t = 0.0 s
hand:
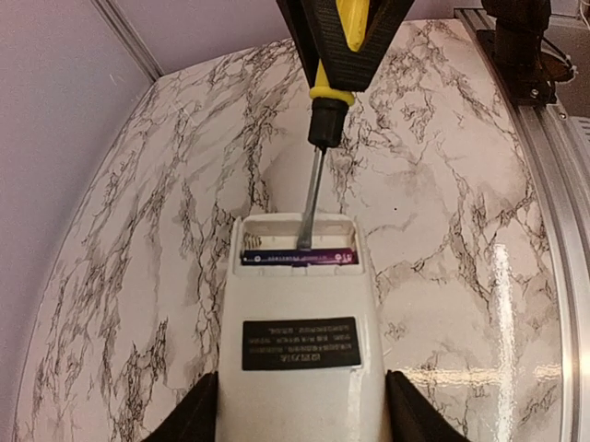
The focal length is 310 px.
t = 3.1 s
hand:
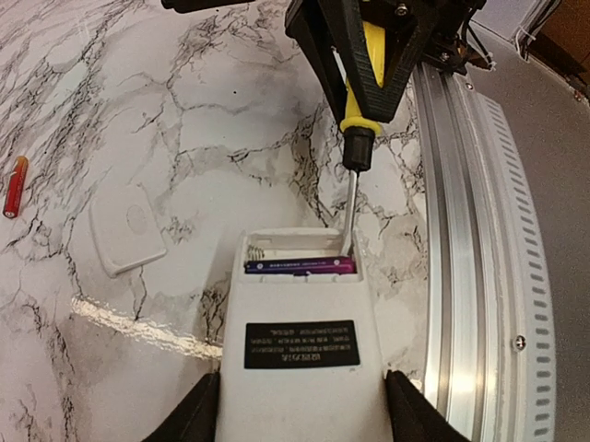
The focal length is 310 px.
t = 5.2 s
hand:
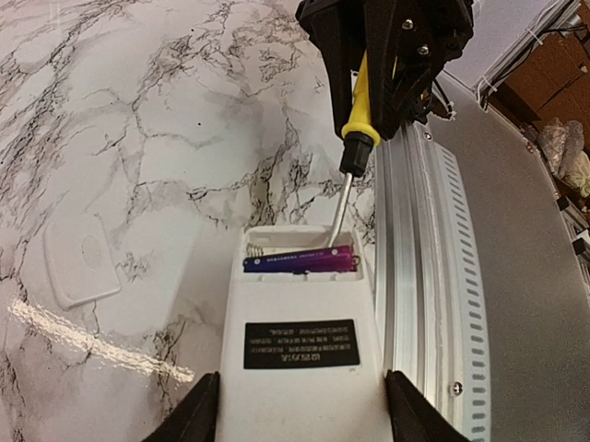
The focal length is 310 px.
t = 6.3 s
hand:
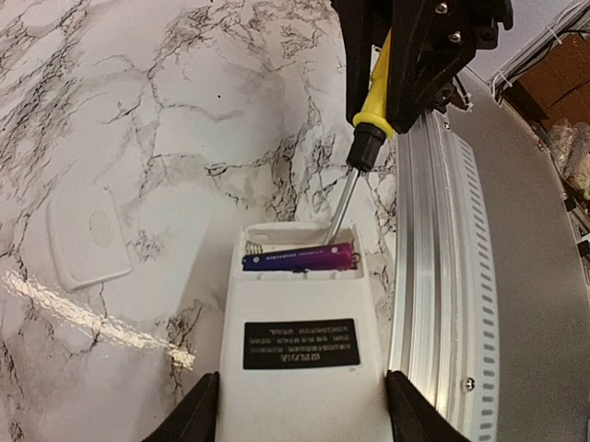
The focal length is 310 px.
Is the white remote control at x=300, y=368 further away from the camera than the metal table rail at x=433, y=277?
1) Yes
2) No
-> 2
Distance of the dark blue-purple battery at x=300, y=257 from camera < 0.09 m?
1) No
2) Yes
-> 1
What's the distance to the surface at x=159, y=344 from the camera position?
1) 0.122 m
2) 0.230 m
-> 1
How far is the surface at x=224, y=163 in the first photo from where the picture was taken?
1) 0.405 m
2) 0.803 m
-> 1
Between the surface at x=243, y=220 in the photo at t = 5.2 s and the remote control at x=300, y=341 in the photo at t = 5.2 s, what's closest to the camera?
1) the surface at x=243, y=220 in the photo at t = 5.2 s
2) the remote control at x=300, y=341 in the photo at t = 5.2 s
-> 2
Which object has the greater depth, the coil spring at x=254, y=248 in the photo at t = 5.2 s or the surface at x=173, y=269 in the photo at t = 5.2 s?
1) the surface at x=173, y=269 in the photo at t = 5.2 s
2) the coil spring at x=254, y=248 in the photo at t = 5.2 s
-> 1
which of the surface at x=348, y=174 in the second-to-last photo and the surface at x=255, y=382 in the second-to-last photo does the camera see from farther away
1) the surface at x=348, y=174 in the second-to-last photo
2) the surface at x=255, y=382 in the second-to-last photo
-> 1
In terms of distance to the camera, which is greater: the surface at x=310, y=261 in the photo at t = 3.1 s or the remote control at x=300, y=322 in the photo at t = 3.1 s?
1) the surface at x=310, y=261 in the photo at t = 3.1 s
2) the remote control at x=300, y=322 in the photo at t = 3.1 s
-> 1
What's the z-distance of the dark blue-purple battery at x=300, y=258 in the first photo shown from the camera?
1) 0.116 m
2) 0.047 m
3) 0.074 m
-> 1
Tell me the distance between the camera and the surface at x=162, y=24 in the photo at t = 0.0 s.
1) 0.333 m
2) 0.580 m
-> 2
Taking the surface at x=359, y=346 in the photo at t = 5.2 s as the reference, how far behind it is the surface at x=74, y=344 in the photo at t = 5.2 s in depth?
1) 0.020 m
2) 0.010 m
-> 1
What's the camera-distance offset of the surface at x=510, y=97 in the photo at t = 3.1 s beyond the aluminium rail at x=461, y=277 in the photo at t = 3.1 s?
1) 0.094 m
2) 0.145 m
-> 2
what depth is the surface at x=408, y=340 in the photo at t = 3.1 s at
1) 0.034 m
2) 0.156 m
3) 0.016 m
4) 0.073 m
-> 2
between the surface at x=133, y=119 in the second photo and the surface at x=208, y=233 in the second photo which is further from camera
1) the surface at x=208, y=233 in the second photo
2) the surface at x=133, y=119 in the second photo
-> 2
